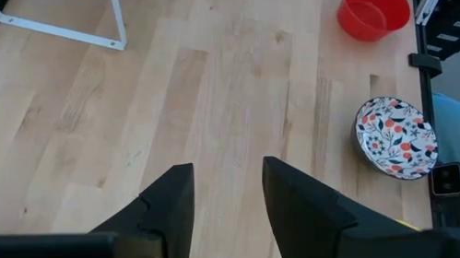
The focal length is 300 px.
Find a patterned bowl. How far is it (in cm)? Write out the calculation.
Location: (393, 134)
Edge pixels: (371, 163), (421, 113)
Span in pixels = sqrt((421 - 371)^2 + (163 - 113)^2) = 71 px
Real span: about 10.1 cm
Depth = focal length * real span / span in pixels = 300 * 10.1 / 71 = 42.7 cm
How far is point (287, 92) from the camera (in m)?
0.482
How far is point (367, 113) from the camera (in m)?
0.443
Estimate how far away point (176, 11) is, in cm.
52.2
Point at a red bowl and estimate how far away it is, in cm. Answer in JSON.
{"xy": [374, 9], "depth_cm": 56.2}
